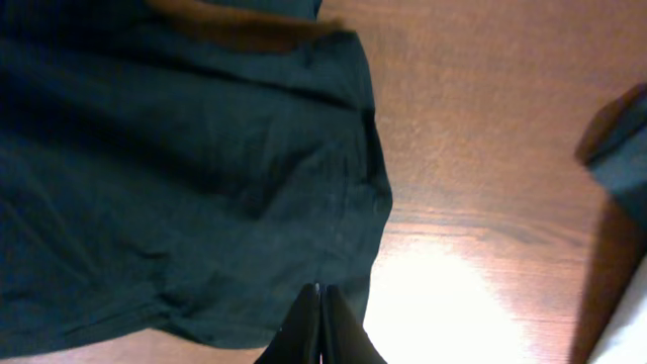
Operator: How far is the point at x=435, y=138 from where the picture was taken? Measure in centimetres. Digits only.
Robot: 27.7
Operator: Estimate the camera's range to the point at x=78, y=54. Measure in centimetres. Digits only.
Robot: 24.7
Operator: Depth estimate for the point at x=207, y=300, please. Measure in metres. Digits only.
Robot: 0.266
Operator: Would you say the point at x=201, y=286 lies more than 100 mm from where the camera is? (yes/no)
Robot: yes
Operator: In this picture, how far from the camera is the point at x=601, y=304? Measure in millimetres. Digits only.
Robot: 306
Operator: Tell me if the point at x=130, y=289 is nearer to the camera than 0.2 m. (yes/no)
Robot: no
